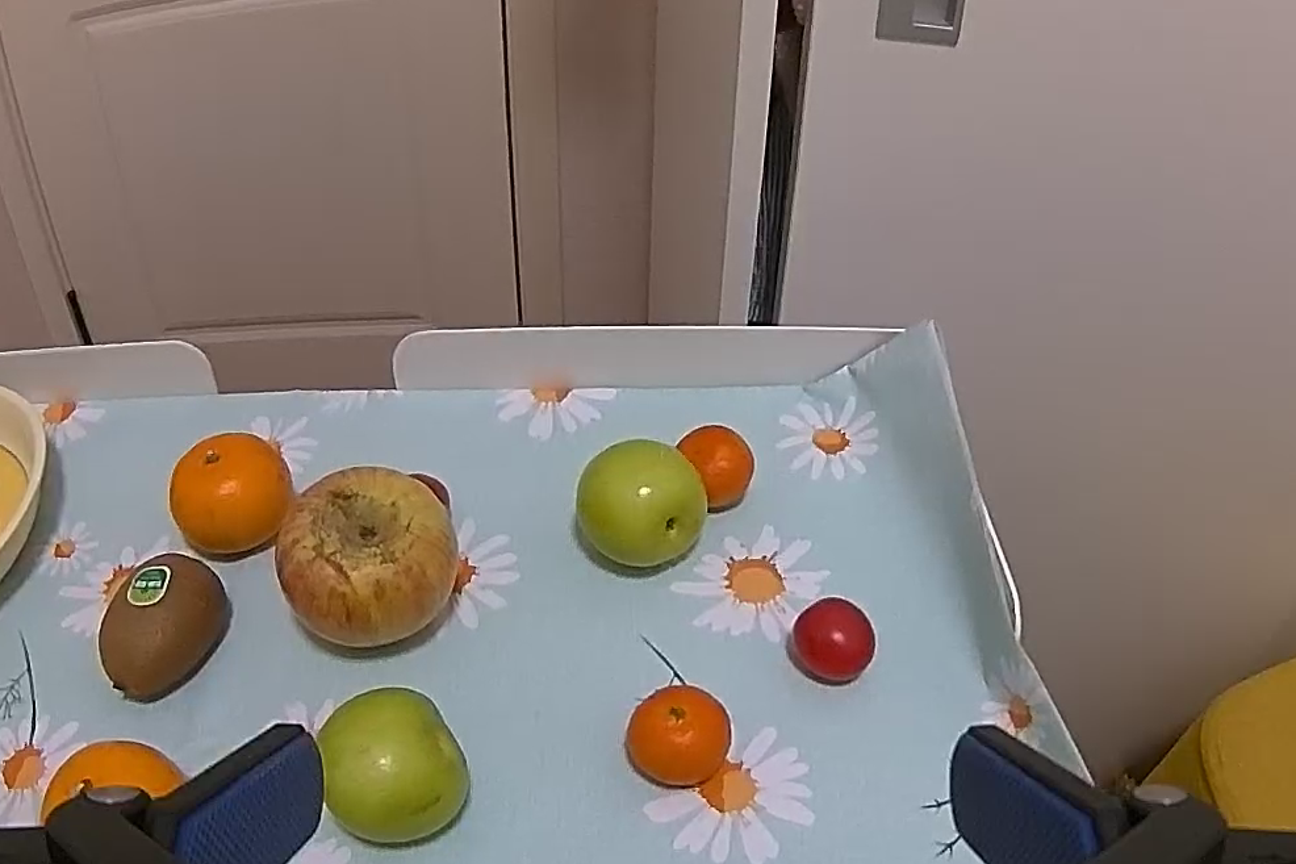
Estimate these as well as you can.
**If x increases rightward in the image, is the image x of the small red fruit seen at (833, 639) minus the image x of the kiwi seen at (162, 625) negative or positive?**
positive

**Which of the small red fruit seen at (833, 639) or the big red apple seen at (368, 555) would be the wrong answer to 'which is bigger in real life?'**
the small red fruit

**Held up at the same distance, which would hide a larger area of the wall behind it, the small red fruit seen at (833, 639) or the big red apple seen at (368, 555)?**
the big red apple

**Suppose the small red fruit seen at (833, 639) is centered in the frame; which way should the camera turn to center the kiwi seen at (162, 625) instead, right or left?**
left

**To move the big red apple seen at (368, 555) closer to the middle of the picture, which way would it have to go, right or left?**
right

